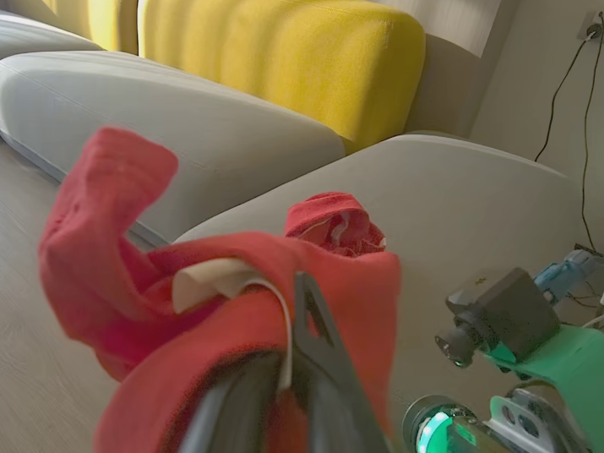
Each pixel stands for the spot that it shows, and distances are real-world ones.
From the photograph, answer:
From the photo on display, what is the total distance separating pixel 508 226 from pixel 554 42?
90.6 cm

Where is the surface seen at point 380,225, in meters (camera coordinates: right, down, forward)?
(0.131, -0.002, 0.698)

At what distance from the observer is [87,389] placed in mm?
746

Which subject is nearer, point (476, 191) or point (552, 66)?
point (476, 191)

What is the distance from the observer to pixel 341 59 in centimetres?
120.0

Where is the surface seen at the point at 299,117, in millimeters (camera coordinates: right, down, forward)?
(-8, -310, 1193)

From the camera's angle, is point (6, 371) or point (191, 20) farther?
point (191, 20)

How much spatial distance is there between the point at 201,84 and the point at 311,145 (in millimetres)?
444

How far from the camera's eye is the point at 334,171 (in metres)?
0.893

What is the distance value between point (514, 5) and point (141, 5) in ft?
4.448

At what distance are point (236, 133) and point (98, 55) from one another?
83.1 centimetres

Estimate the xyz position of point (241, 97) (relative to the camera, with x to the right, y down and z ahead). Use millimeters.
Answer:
(-183, -387, 1252)

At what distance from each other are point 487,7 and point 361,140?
1.772 feet

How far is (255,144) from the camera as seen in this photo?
974mm

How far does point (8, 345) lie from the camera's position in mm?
798

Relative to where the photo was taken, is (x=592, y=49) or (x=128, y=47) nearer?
(x=592, y=49)

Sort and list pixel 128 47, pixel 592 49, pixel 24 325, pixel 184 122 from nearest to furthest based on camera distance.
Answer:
pixel 24 325, pixel 184 122, pixel 592 49, pixel 128 47

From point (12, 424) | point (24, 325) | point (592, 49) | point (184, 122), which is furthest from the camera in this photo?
point (592, 49)

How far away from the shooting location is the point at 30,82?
3.981ft

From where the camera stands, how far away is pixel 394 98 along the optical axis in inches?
49.10

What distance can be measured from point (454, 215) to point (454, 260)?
0.527ft

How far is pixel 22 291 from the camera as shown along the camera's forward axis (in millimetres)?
925

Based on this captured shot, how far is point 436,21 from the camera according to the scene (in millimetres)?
1317
